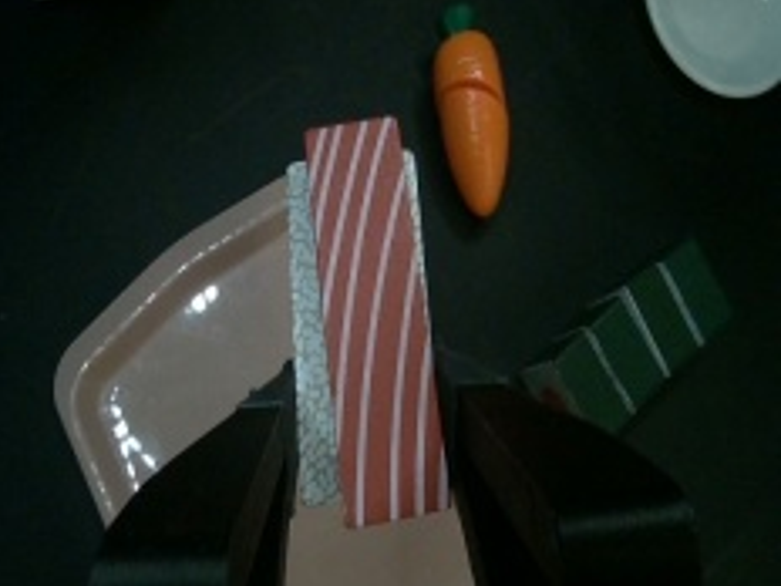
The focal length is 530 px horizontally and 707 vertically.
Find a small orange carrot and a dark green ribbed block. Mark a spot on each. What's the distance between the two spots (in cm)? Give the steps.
Small orange carrot: pixel (469, 119), depth ≈ 27.6 cm
Dark green ribbed block: pixel (631, 341), depth ≈ 25.4 cm
Difference in the image plane ≈ 11.3 cm
Depth difference = 27.6 - 25.4 = 2.2 cm
Total distance = √(difference in the image plane² + depth difference²) = √(11.3² + 2.2²) = 11.5 cm
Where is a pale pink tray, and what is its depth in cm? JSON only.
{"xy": [156, 368], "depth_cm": 27.2}
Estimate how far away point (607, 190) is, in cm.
30.8
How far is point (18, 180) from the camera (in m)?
0.29
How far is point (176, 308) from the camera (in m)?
0.27
